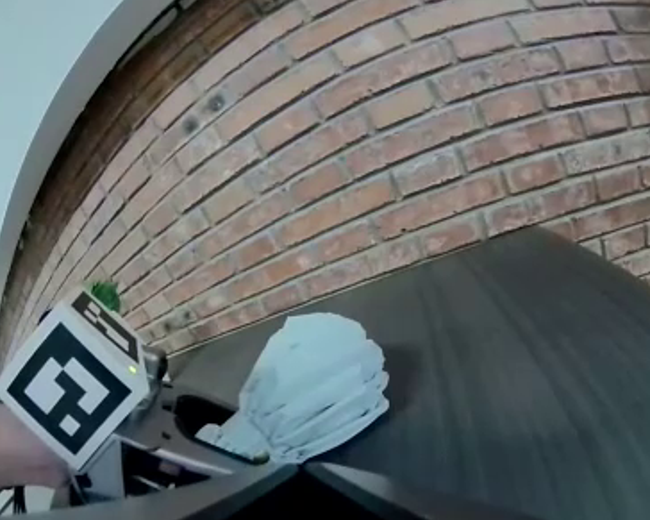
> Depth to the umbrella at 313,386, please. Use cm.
18.3 centimetres
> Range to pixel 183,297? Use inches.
25.7 inches
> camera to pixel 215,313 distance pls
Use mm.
646 millimetres
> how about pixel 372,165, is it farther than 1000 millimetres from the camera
No
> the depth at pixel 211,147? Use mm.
527 millimetres
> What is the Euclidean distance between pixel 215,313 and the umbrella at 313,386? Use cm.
53.8 centimetres
